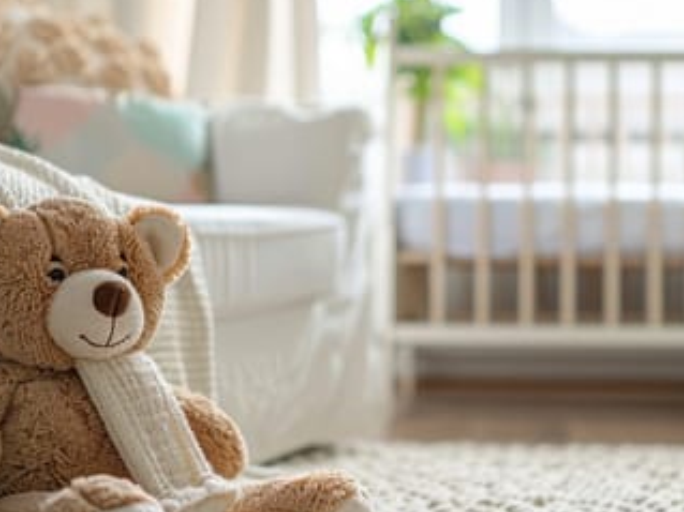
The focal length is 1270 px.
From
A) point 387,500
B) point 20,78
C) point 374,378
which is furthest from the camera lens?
point 374,378

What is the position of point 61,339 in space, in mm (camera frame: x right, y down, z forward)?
(-252, 75, 1170)

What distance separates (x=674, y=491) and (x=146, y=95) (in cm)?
108

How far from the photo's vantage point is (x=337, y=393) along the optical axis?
215 cm

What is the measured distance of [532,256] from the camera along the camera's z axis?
106 inches

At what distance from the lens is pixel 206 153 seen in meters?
2.21

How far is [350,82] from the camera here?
3.43 meters

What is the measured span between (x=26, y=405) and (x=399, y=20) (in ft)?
7.47

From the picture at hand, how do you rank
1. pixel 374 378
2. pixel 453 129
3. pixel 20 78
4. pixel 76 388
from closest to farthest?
pixel 76 388 < pixel 20 78 < pixel 374 378 < pixel 453 129

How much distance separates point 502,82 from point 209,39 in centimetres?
106

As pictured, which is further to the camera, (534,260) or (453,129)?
(453,129)

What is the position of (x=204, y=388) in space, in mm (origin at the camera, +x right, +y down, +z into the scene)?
(-160, 156, 1510)

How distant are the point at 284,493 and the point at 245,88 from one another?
1811 millimetres

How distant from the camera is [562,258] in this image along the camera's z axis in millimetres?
2679

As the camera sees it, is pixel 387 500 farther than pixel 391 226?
No

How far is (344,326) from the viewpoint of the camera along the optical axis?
2210 mm

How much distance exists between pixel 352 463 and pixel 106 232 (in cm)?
88

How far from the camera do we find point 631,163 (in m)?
3.62

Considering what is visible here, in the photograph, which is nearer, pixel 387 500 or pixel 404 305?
pixel 387 500

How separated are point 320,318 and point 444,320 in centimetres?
71

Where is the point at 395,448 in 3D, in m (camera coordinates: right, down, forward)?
(0.09, 0.33, 2.16)

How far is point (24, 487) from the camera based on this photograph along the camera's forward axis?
3.77ft

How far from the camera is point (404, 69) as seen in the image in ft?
10.6
